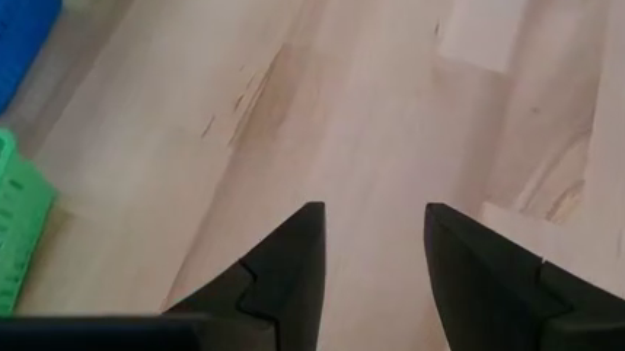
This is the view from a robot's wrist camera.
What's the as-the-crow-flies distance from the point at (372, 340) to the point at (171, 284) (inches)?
4.2 in

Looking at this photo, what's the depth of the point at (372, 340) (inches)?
9.1 in

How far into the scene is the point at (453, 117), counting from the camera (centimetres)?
26.2 cm

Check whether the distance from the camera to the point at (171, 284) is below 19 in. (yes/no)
yes

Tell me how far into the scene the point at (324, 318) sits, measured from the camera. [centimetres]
23.6 cm

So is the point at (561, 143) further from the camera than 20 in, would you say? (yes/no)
no

